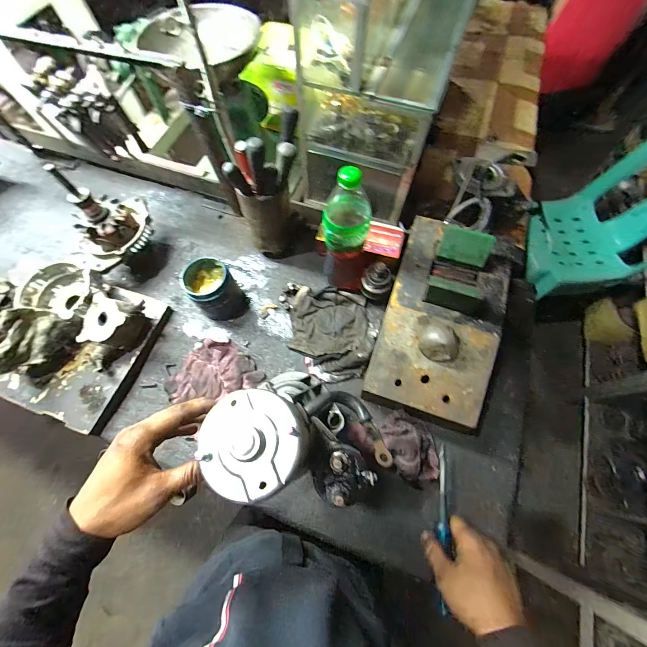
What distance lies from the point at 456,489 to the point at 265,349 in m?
0.420

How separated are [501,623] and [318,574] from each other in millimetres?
210

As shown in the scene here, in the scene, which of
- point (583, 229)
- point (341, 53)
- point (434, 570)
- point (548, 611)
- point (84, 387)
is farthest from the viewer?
point (583, 229)

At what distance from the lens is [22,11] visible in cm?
80.5

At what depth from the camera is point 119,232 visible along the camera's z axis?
0.602 meters

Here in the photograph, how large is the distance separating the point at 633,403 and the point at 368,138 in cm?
133.8

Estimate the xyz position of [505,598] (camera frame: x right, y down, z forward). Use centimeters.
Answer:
(19.3, 29.1, 31.9)

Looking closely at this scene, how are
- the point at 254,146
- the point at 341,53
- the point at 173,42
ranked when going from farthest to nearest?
the point at 173,42
the point at 341,53
the point at 254,146

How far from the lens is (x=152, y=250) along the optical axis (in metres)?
0.718

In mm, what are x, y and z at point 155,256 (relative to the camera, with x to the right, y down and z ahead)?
(-400, -158, 717)

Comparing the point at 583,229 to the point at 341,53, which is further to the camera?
the point at 583,229

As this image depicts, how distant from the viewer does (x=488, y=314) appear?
49.0 cm

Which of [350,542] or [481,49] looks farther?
[481,49]

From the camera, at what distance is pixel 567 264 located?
118.8 cm

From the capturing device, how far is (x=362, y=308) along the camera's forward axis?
63.3 centimetres

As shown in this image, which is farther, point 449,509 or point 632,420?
point 632,420

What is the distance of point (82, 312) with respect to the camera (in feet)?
1.886

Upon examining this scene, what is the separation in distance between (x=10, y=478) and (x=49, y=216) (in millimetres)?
1549

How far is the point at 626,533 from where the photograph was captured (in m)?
0.969

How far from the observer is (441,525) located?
1.292ft

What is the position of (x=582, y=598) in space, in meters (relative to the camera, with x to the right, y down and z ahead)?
(0.648, 0.688, 0.755)

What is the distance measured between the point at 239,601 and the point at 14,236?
3.193ft

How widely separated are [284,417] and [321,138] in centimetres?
56.0
